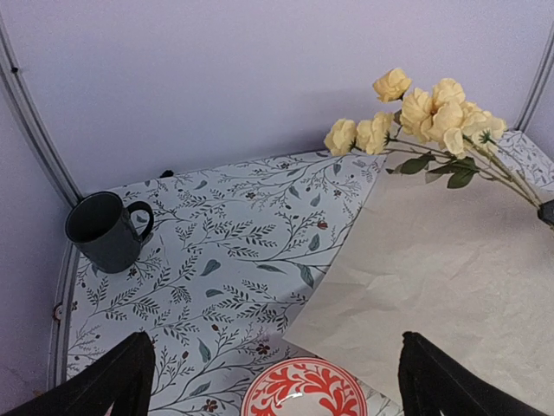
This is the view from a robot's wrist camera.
TCP lateral offset to the paper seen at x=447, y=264 = right: 25.1 centimeters
the dark mug forward offset from the gripper tips along the gripper's pointing direction = 26.8 centimeters
left/right shift for the dark mug = left: 26.0 centimeters
